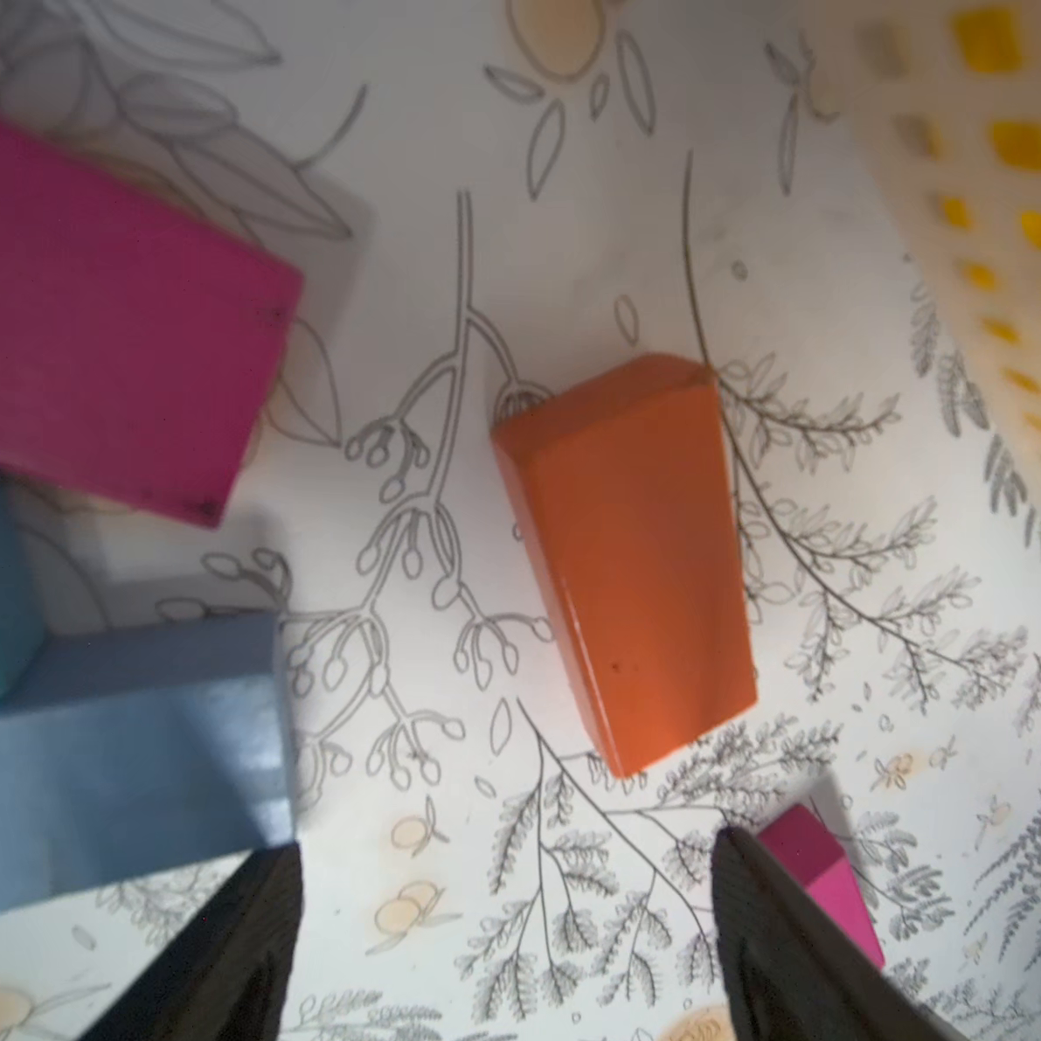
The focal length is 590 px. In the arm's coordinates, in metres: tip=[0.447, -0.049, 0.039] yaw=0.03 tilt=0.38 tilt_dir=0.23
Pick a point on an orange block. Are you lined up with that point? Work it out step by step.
Orange block: at (627, 562)
Going straight down, the gripper lands at: (467, 777)
Offset right in the picture ≈ 0.020 m
Offset up in the picture ≈ 0.045 m
Picture right, in the arm's axes = (cos(yaw), sin(yaw)) = (cos(0.03), sin(0.03)) = (1.000, 0.030)
Picture up, in the arm's axes = (-sin(yaw), cos(yaw)) = (-0.030, 1.000)
Move = offset right × picture right + offset up × picture up = 0.020 × (1.000, 0.030) + 0.045 × (-0.030, 1.000) = (0.019, 0.046) m
Target = tip + move = (0.447, -0.049) + (0.019, 0.046) = (0.466, -0.003) m
Length of the move = √(0.019² + 0.046²) = 0.050 m
Lined up (within 0.02 m)? 0.050 ≥ 0.02, so no
